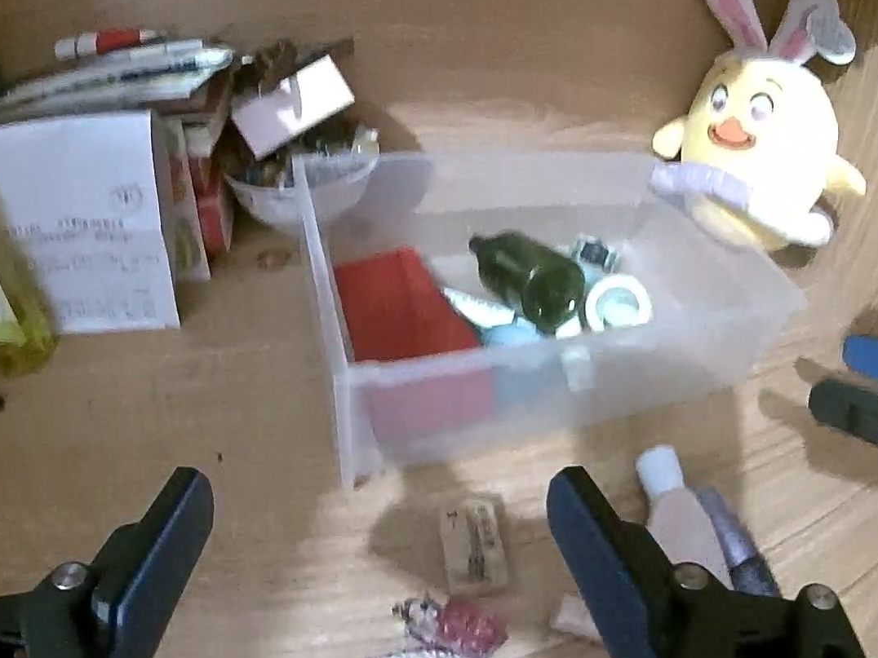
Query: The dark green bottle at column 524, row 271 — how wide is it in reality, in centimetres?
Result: roughly 3.6 centimetres
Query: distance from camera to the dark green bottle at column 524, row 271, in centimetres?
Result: roughly 24.5 centimetres
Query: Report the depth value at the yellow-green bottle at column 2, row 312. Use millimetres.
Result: roughly 220 millimetres
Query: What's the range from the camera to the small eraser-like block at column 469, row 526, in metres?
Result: roughly 0.192 metres
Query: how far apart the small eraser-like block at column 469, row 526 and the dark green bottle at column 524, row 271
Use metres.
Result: roughly 0.127 metres
